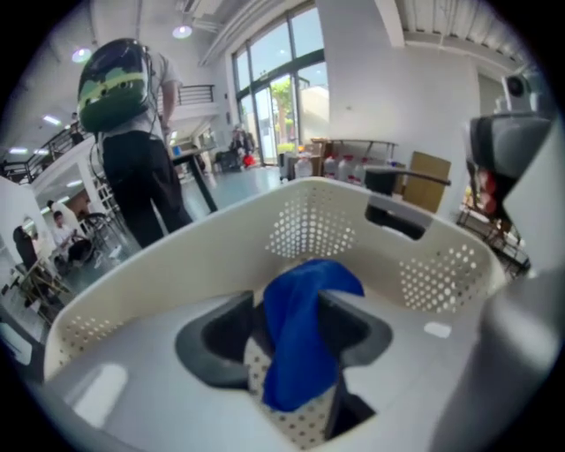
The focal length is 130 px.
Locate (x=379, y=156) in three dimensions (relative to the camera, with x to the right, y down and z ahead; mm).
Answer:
(1496, -1106, 1665)

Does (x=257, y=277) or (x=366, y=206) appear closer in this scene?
(x=366, y=206)

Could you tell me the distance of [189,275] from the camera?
0.348 ft

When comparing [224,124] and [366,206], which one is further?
[224,124]

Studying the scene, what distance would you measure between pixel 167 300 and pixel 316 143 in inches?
100.92

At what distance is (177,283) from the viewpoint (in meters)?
0.098

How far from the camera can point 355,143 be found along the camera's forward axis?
1.686 m

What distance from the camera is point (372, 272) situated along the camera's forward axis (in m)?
0.161

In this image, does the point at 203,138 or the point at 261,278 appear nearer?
the point at 261,278

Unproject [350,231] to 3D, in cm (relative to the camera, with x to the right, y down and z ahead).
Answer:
(8.9, 0.6, 16.6)

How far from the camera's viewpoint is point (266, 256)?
0.561 feet

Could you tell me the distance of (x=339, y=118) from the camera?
5.899ft

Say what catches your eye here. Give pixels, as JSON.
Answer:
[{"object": "towel", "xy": [304, 335]}]

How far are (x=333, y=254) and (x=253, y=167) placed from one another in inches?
176.17

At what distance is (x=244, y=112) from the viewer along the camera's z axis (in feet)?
11.153

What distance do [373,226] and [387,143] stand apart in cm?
181.5

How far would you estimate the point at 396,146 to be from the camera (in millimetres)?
1459

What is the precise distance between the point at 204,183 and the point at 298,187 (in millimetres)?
1152
